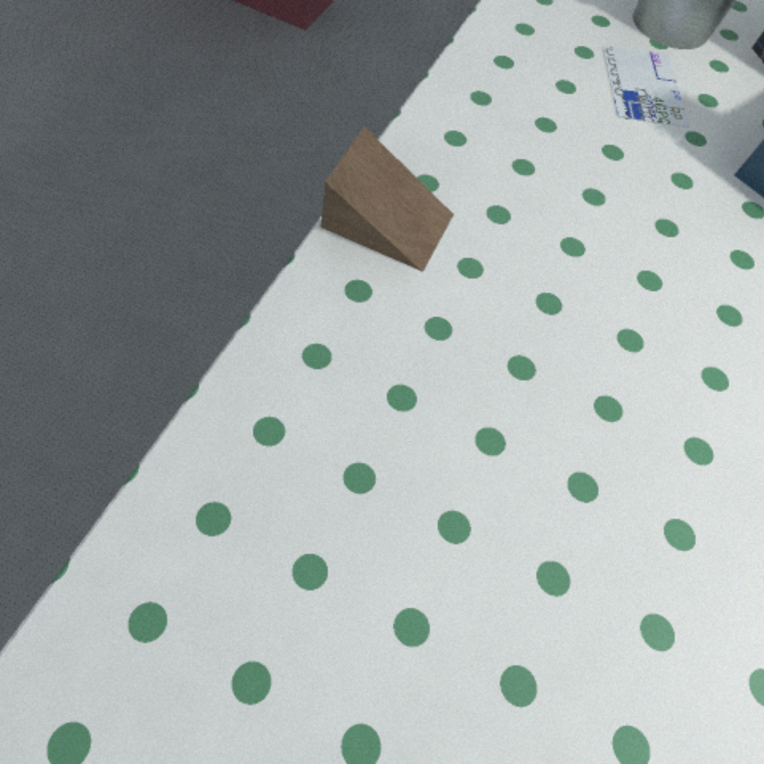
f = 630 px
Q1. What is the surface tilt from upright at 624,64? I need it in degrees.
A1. 90°

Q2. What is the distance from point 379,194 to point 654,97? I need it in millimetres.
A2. 260mm

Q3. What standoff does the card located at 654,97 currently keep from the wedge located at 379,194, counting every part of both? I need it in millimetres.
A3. 170mm

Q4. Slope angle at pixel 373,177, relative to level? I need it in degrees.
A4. 28°

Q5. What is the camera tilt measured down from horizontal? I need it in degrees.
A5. 60°

